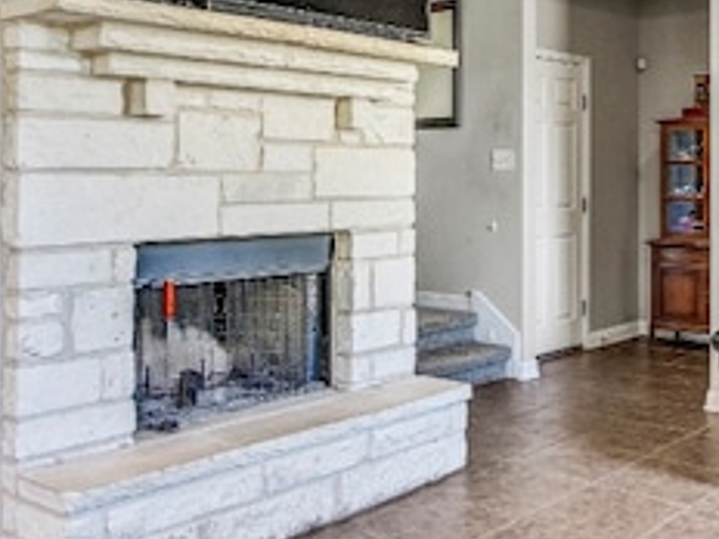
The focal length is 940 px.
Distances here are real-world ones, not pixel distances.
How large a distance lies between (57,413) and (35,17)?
1.23m

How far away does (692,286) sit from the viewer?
21.3ft

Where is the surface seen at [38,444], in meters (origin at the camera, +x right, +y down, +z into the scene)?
(-0.94, 0.51, 3.26)

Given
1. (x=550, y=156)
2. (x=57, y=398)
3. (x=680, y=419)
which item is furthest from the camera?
(x=550, y=156)

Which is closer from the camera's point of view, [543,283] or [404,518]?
[404,518]

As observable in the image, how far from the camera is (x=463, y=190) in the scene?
623cm

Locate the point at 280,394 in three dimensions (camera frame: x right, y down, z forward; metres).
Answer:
(-0.28, 0.48, 4.02)

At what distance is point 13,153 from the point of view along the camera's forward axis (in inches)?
124

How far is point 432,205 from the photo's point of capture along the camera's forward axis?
649cm

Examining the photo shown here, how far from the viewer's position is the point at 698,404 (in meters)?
5.00

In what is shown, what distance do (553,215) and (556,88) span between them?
88 cm

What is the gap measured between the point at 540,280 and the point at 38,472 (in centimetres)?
371

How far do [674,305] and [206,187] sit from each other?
4.21 meters

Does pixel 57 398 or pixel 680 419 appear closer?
pixel 57 398

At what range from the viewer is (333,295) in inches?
163

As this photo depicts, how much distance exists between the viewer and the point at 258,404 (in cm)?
389

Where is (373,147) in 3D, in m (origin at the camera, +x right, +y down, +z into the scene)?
(0.08, -0.54, 4.11)

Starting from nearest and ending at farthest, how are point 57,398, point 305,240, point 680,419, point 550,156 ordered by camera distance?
point 57,398, point 305,240, point 680,419, point 550,156

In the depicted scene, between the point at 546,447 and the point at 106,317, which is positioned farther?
the point at 546,447

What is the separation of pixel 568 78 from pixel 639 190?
1.31 meters

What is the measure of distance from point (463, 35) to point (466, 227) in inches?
50.6

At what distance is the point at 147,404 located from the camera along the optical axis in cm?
374

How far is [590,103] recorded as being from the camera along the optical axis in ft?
21.4
